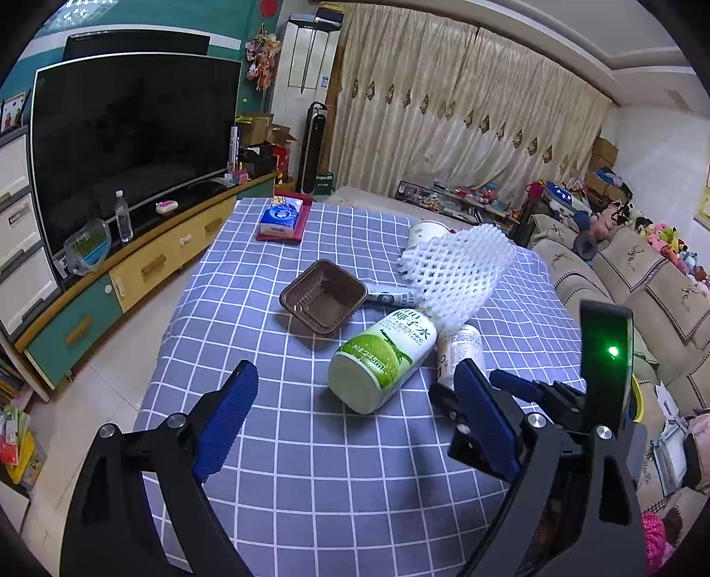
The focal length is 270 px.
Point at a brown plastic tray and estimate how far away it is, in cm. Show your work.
Position in the image: (322, 295)
Edges: (300, 319), (346, 271)
Size in pixels = √((346 − 300)² + (319 − 271)²) = 66 px
Actual size ≈ 6.8 cm
Depth = focal length × actual size ÷ size in pixels = 270 × 6.8 ÷ 66 = 27.8 cm
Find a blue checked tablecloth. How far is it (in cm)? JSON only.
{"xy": [311, 466], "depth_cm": 16.5}
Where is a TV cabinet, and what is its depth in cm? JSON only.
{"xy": [133, 266], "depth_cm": 92.5}
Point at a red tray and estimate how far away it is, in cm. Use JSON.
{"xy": [304, 217], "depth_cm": 43.5}
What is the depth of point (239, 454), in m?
0.159
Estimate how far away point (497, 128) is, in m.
2.079
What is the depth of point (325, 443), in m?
0.182
